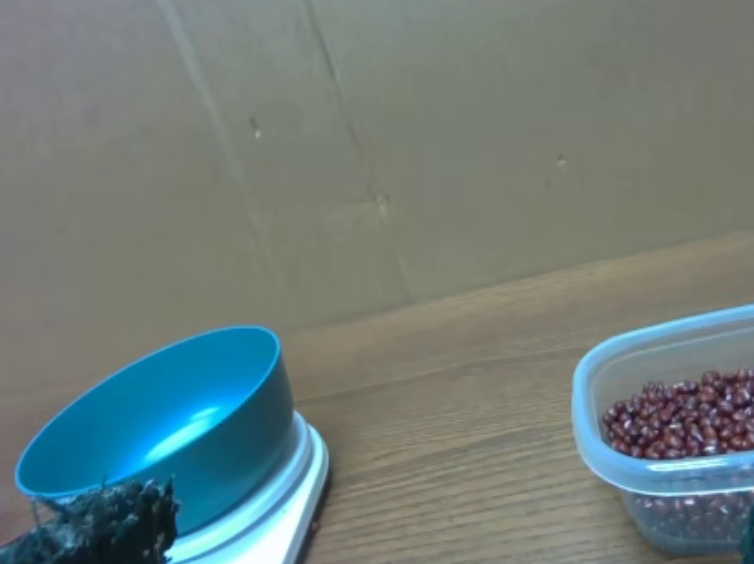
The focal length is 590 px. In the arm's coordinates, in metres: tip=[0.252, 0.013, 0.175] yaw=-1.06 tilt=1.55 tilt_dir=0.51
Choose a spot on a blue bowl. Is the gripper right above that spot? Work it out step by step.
Blue bowl: at (185, 418)
Where the gripper would land: below the picture
Gap right in the picture ≈ -0.261 m
Gap up in the picture ≈ 0.294 m
Picture right, in the arm's axes = (cos(yaw), sin(yaw)) = (cos(-1.06), sin(-1.06)) = (0.489, -0.872)
Picture up, in the arm's axes = (-sin(yaw), cos(yaw)) = (0.872, 0.489)
Move = gap right × picture right + gap up × picture up = -0.261 × (0.489, -0.872) + 0.294 × (0.872, 0.489) = (0.129, 0.371) m
Goal = tip + move = (0.252, 0.013) + (0.129, 0.371) = (0.381, 0.384) m
Distance to move = √(0.129² + 0.371²) = 0.393 m
Lined up (within 0.02 m)? 0.393 ≥ 0.02, so no
